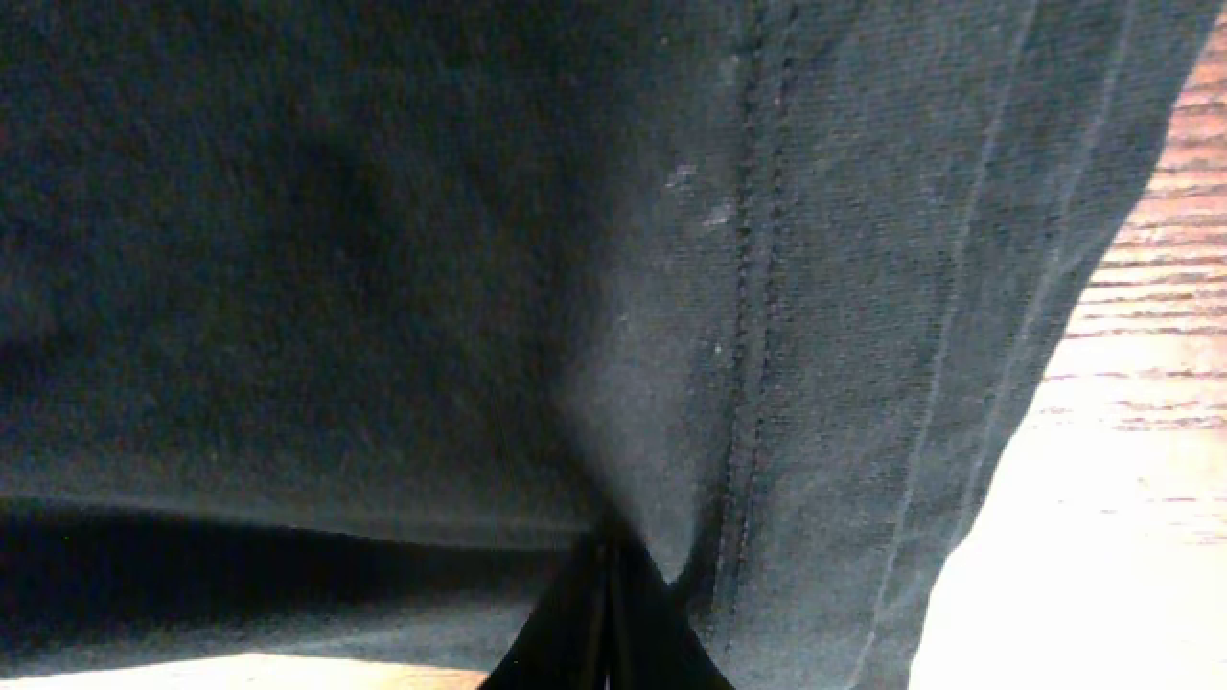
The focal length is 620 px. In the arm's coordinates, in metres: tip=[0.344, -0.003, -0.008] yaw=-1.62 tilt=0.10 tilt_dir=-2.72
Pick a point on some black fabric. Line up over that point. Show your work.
Black fabric: at (484, 271)
Where the gripper would land: (605, 543)
Error right in the picture ~ -0.015 m
Error up in the picture ~ 0.046 m
Picture right, in the arm's axes = (cos(yaw), sin(yaw)) = (cos(-1.62), sin(-1.62)) = (-0.049, -0.999)
Picture up, in the arm's axes = (-sin(yaw), cos(yaw)) = (0.999, -0.049)
Move = error right * picture right + error up * picture up = -0.015 * (-0.049, -0.999) + 0.046 * (0.999, -0.049) = (0.047, 0.013) m
Target = tip + move = (0.344, -0.003) + (0.047, 0.013) = (0.391, 0.010) m
Distance to move = sqrt(0.047**2 + 0.013**2) = 0.049 m
Lined up before the move (within 0.02 m)? 0.049 >= 0.02, so no
